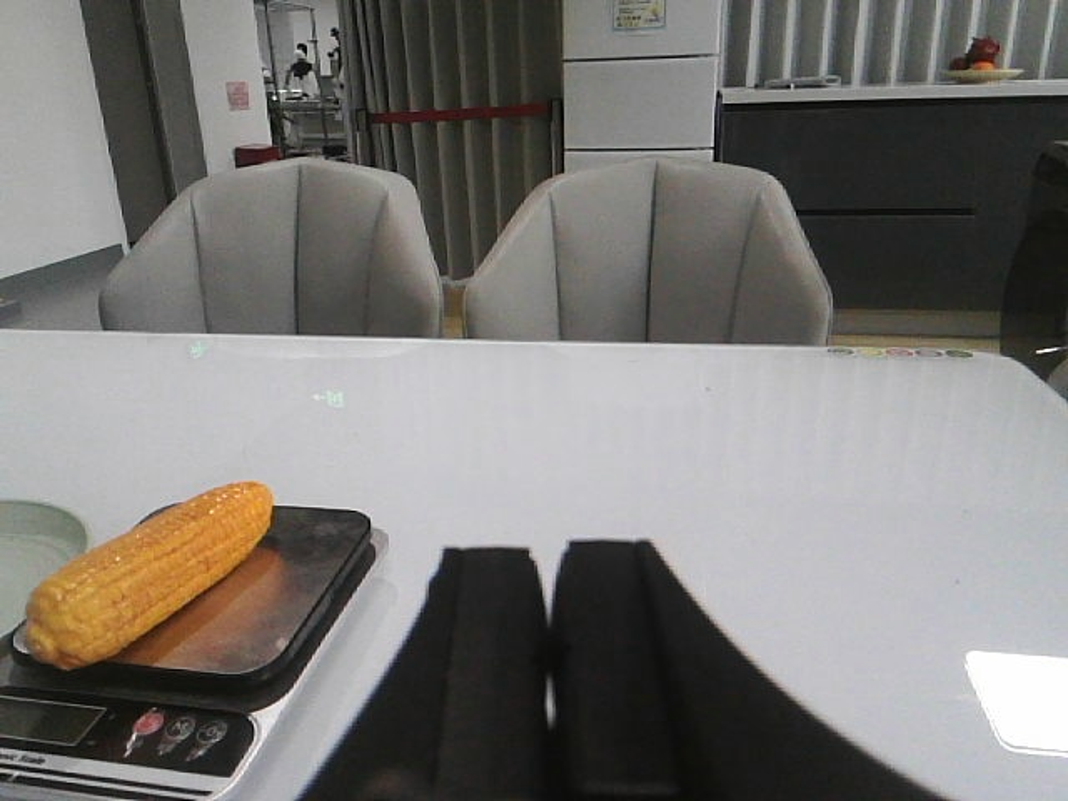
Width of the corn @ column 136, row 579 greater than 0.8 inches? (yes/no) yes
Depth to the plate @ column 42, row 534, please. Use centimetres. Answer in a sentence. The distance from the camera to the plate @ column 42, row 534 is 51.9 centimetres.
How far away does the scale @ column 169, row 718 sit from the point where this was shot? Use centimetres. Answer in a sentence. The depth of the scale @ column 169, row 718 is 34.9 centimetres.
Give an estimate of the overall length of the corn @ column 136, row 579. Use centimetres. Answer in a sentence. The estimate for the length of the corn @ column 136, row 579 is 13.1 centimetres.
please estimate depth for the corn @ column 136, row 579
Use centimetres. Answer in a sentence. The distance from the camera to the corn @ column 136, row 579 is 36.6 centimetres.
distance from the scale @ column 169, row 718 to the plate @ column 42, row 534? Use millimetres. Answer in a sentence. The real-world distance between the scale @ column 169, row 718 and the plate @ column 42, row 534 is approximately 233 millimetres.
